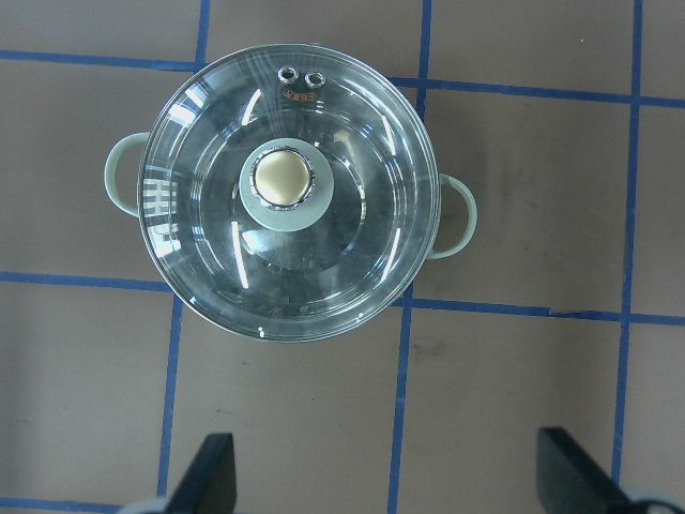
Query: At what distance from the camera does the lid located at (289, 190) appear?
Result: 0.335 meters
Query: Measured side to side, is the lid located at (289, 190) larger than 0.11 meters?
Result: Yes
